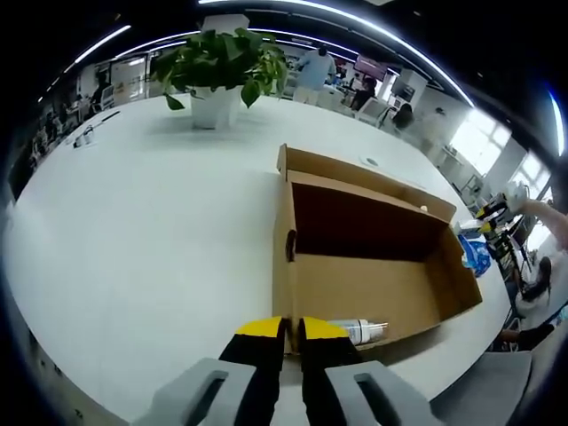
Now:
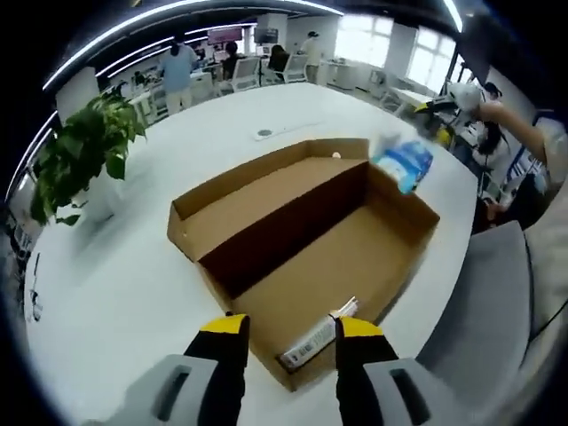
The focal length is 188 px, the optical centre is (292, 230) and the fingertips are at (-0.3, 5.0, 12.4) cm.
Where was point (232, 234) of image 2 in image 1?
[330, 188]
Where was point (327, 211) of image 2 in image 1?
[396, 241]
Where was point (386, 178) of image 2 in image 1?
[456, 246]
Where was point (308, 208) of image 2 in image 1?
[388, 223]
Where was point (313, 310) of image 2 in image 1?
[346, 308]
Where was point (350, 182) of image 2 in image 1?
[426, 233]
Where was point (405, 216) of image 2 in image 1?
[453, 288]
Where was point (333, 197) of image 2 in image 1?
[409, 231]
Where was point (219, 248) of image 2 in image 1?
[313, 187]
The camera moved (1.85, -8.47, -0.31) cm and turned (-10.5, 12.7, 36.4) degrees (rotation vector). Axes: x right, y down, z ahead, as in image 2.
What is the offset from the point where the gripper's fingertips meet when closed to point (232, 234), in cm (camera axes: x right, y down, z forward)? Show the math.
In image 1: (330, 188)
Lens distortion: small
With the camera's turn undone = (330, 188) rotated by (10.5, -12.7, -36.4) degrees = (246, 150)
Disparity in y = 150 - 234 = -84 px
Pixels from centre = 150 - 230 = -80 px
Depth = (focal length × move down - pixels from centre × move ahead) / disparity = (188 × (-8.47) - (-80) × (-0.31)) / (-84) = (-1592.36 - 24.8) / (-84) = -1617.16 / (-84) = 19.3 cm
Right of the camera ≈ -6.4 cm
Down from the camera ≈ 0.4 cm
From the fingertips = (right, down, depth) - fingertips = (-6.4, 0.4, 19.3) - (-0.3, 5.0, 12.4) = (-6.1, -4.6, 6.9) cm
Between the fingers? no
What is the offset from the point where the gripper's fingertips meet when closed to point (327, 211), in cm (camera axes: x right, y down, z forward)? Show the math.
In image 1: (396, 241)
Lens distortion: too large to triangulate
Depth by eye ≈ 28.6 cm
Right of the camera = (x - centre x) × depth / focal length = (327 - 292) × 28.6 / 188 = 5.3 cm
Down from the camera = (y - centre y) × depth / focal length = (211 - 230) × 28.6 / 188 = -2.9 cm
From the fingertips = (right, down, depth) - fingertips = (5.3, -2.9, 28.6) - (-0.3, 5.0, 12.4) = (5.6, -7.9, 16.2) cm
Between the fingers? no
